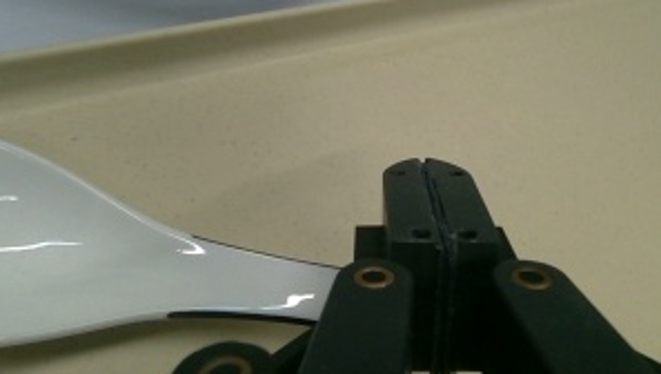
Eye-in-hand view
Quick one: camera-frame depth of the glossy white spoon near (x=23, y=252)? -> 9.0 cm
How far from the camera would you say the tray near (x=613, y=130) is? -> 17.5 cm
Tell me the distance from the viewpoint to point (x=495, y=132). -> 16.0 cm
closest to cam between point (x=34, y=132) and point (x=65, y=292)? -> point (x=65, y=292)
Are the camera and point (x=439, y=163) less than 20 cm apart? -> yes
